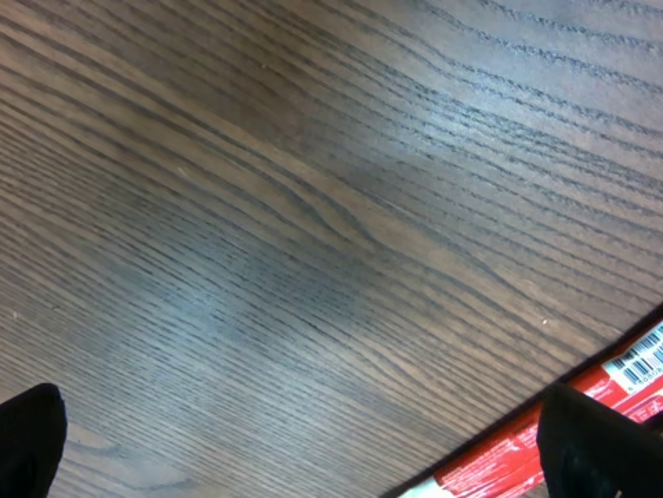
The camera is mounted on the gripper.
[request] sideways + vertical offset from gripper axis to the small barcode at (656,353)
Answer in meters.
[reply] right 0.136 m / down 0.035 m
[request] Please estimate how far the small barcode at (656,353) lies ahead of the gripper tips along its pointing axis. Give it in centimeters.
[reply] around 6.1 cm
